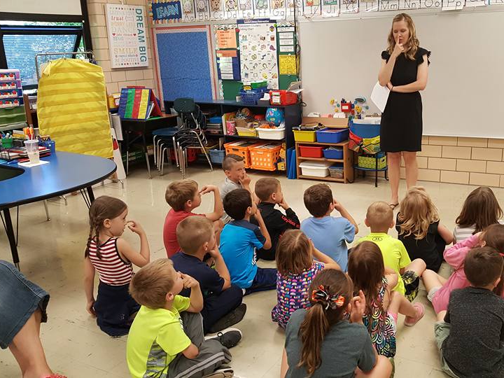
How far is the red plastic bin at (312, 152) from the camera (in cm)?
599.2
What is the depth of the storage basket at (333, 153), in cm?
583.6
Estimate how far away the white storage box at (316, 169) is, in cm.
602.3
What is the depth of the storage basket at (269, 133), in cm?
615.6
